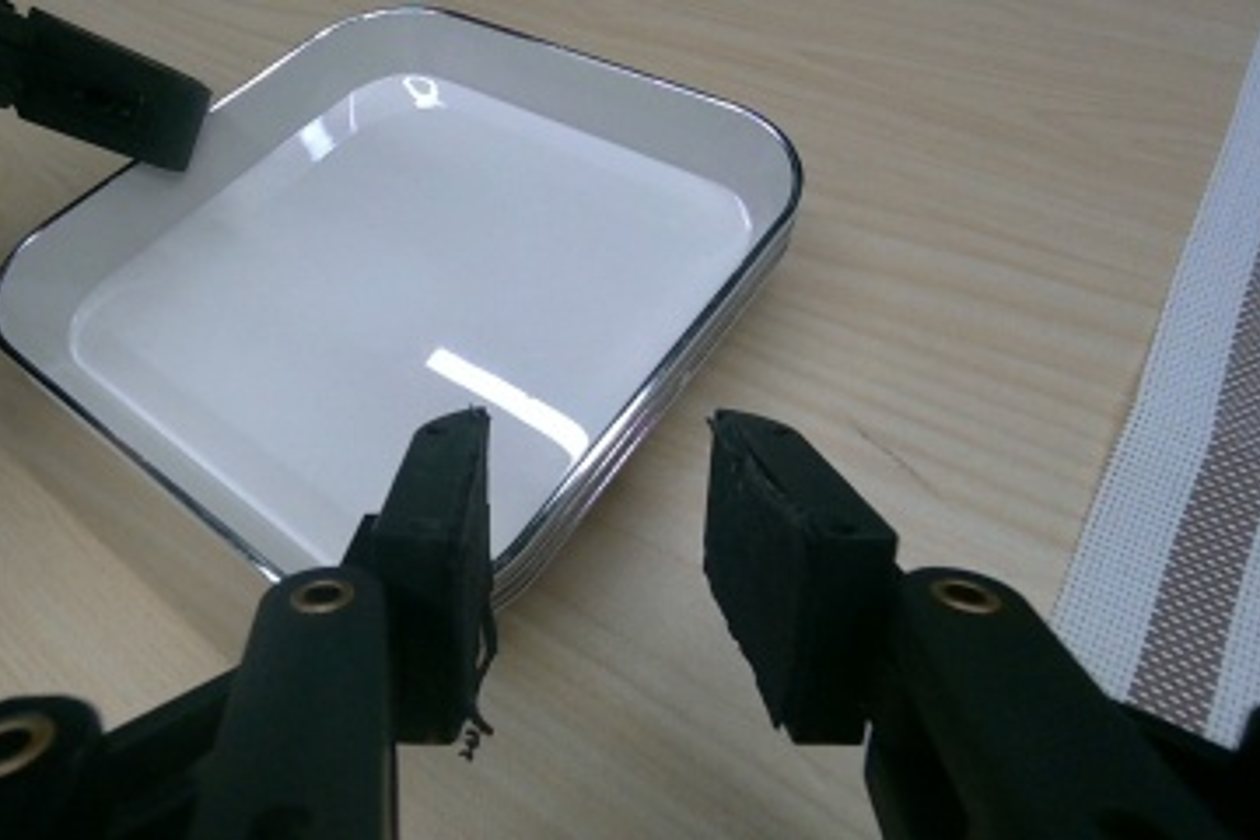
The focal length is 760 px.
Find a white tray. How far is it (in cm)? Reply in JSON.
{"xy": [470, 222], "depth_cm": 21.2}
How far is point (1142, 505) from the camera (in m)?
0.153
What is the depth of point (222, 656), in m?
0.155
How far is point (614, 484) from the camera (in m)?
0.170
